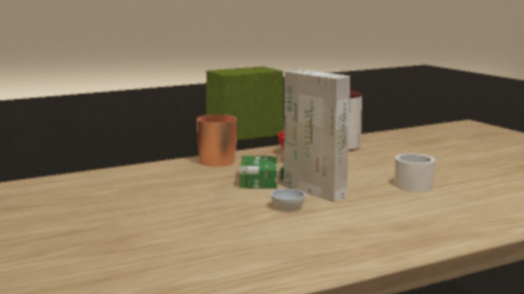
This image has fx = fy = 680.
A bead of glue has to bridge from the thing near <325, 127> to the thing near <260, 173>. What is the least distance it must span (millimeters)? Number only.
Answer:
10
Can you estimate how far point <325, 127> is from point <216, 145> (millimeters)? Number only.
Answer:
251
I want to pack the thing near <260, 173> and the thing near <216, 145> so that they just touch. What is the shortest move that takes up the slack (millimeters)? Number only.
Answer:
48
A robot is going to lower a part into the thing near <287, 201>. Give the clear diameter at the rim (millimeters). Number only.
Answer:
47
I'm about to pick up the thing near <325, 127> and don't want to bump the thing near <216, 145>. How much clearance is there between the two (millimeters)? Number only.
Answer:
145
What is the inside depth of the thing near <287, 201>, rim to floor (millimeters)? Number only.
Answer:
16
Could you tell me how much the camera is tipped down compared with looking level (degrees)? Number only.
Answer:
14
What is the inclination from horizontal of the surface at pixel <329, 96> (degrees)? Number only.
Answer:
90
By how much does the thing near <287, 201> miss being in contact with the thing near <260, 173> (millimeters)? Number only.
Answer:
61
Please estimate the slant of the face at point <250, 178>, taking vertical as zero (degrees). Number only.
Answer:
0
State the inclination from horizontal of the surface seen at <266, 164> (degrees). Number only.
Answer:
1
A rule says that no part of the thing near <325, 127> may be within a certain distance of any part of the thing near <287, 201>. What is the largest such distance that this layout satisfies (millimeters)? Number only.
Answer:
43
